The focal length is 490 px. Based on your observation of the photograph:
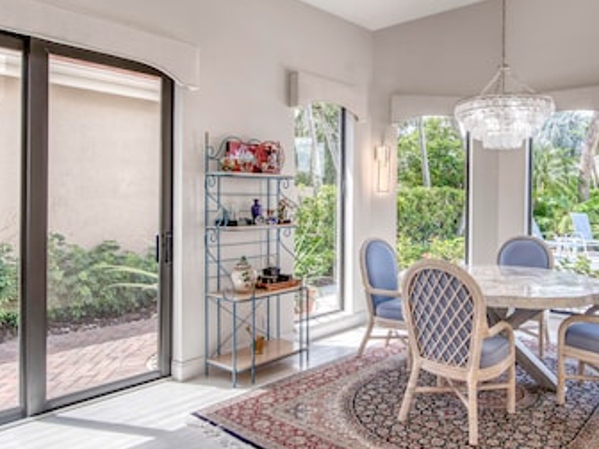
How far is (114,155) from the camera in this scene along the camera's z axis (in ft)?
11.3

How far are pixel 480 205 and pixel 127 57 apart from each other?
3680mm

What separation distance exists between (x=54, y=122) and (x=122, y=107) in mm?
474

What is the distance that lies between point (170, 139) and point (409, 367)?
2527 millimetres

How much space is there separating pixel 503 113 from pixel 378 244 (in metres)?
1.54

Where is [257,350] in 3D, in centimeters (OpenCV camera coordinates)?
(-32, 98, 399)

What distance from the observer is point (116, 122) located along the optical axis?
3.44 m

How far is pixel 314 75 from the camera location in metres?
4.53

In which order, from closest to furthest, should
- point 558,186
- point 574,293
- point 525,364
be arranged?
1. point 574,293
2. point 525,364
3. point 558,186

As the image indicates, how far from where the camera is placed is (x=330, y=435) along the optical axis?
2827mm

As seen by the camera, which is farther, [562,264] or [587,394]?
[562,264]

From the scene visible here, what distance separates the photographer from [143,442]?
285 cm

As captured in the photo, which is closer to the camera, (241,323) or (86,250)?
(86,250)

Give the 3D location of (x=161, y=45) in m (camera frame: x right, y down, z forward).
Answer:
(-0.95, -1.25, 3.39)

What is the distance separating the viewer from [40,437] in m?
2.91

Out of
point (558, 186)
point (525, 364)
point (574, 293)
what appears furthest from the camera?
point (558, 186)

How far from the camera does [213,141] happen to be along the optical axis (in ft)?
12.6

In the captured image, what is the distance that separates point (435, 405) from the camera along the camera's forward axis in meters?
3.19

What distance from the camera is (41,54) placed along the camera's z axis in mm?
3023

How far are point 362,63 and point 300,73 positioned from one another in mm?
1135

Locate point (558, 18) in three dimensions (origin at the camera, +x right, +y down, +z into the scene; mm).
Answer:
(2560, -2030, 4551)

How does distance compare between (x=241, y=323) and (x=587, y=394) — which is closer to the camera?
(x=587, y=394)

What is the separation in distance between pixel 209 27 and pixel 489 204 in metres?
3.26
